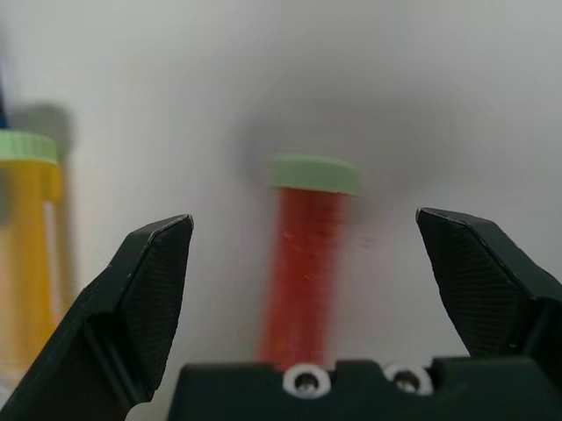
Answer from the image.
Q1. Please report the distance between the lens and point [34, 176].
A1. 13.8 cm

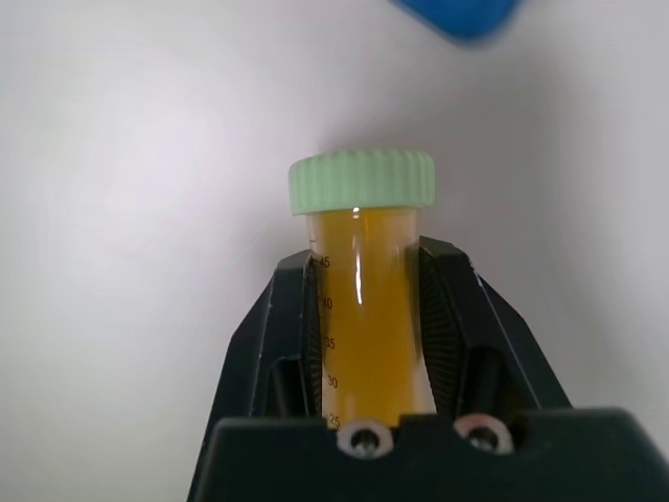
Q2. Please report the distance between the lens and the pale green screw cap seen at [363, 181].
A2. 8.2 cm

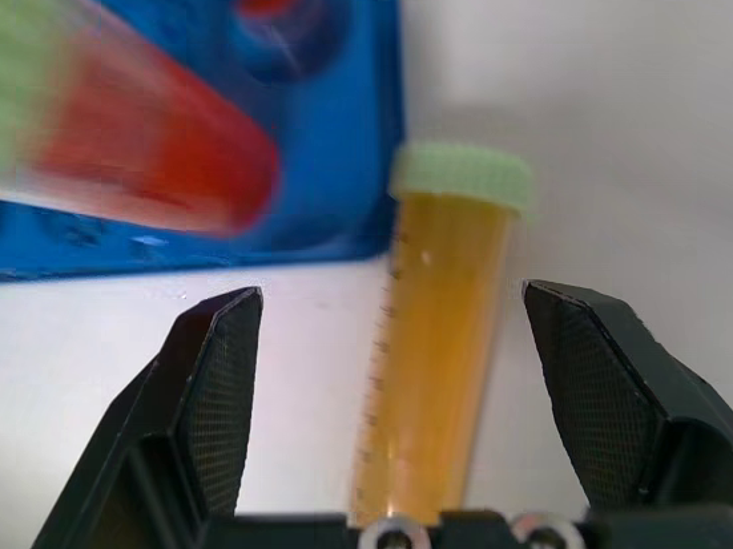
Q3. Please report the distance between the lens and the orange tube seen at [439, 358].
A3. 12.4 cm

